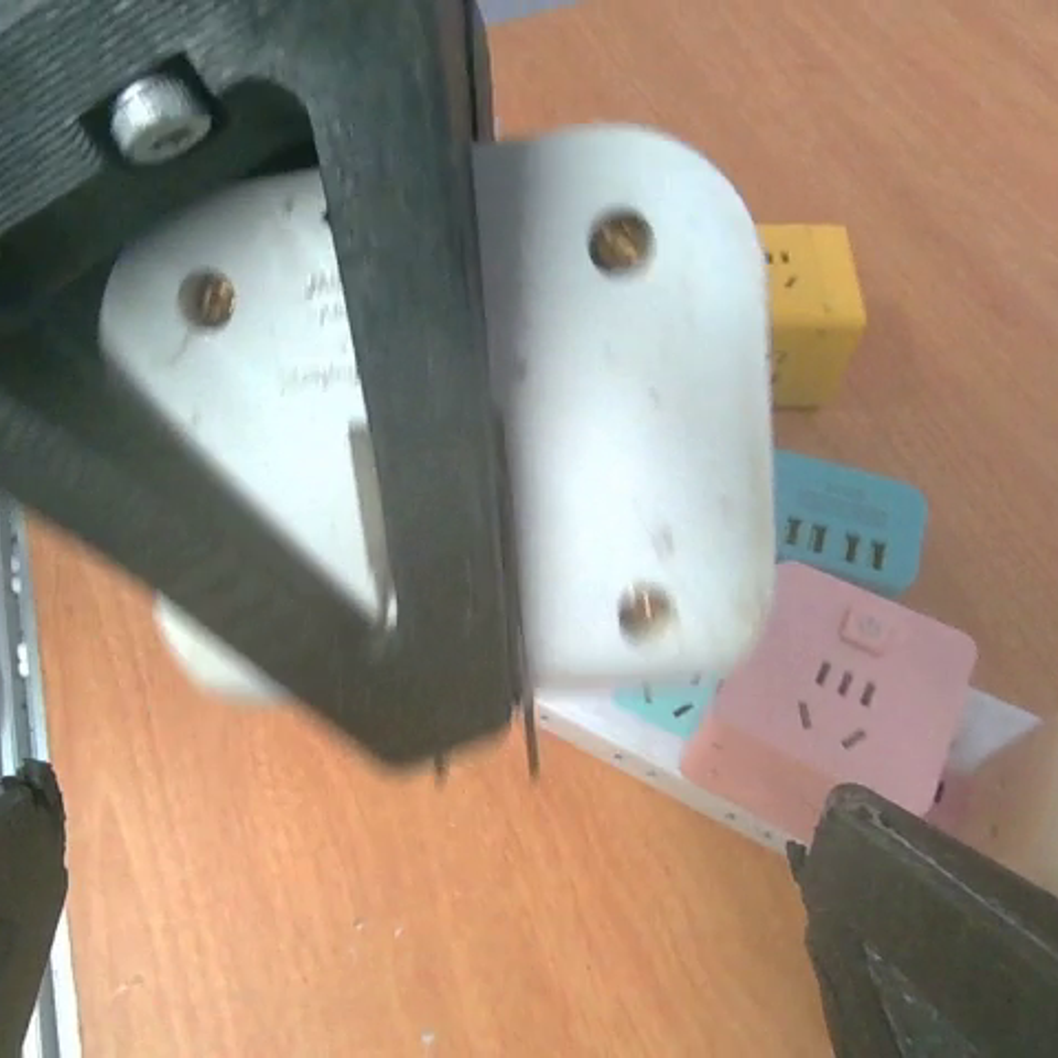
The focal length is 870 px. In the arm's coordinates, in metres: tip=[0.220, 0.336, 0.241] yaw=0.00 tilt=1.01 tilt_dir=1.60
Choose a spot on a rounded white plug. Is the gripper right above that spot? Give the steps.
Rounded white plug: pixel (633, 397)
Going straight down, the gripper lands at: (469, 984)
Error right in the image: about 0.021 m
Error up in the image: about 0.031 m
Image right, in the arm's axes = (cos(yaw), sin(yaw)) = (cos(0.00), sin(0.00)) = (1.000, 0.000)
Image up, in the arm's axes = (-sin(yaw), cos(yaw)) = (0.000, 1.000)
Move = error right * image right + error up * image up = 0.021 * (1.000, 0.000) + 0.031 * (0.000, 1.000) = (0.021, 0.031) m
Goal = tip + move = (0.220, 0.336) + (0.021, 0.031) = (0.241, 0.367) m
Length of the move = sqrt(0.021^2 + 0.031^2) = 0.037 m
Lined up (within 0.02 m)? 0.037 >= 0.02, so no
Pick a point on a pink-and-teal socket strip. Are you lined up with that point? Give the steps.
Pink-and-teal socket strip: pixel (843, 695)
Going straight down, the gripper lands at: (469, 984)
Error right in the image: about 0.108 m
Error up in the image: about 0.065 m
Image right, in the arm's axes = (cos(yaw), sin(yaw)) = (cos(0.00), sin(0.00)) = (1.000, 0.000)
Image up, in the arm's axes = (-sin(yaw), cos(yaw)) = (0.000, 1.000)
Move = error right * image right + error up * image up = 0.108 * (1.000, 0.000) + 0.065 * (0.000, 1.000) = (0.108, 0.065) m
Goal = tip + move = (0.220, 0.336) + (0.108, 0.065) = (0.328, 0.401) m
Length of the move = sqrt(0.108^2 + 0.065^2) = 0.126 m
Lined up (within 0.02 m)? 0.126 >= 0.02, so no
